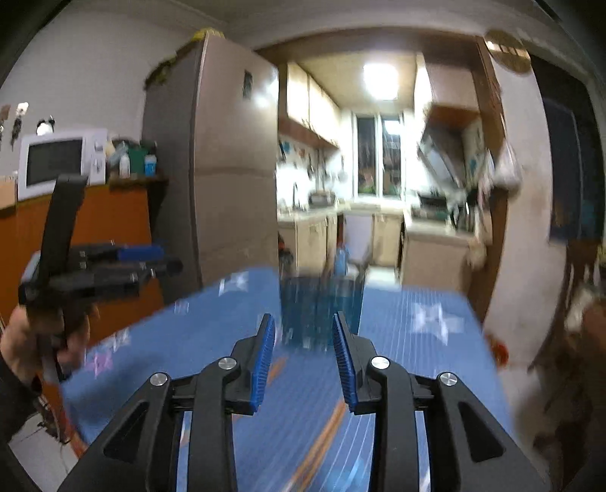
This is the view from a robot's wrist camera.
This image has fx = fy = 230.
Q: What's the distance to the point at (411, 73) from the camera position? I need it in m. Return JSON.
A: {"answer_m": 1.61}
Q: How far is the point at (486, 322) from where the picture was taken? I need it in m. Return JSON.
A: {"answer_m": 1.04}
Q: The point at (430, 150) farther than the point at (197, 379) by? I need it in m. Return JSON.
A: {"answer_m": 1.92}
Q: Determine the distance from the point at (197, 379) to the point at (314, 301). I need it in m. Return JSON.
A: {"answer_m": 0.32}
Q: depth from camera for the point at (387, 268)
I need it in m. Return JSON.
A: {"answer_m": 2.96}
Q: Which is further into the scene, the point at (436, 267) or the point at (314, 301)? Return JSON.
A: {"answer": "point at (436, 267)"}
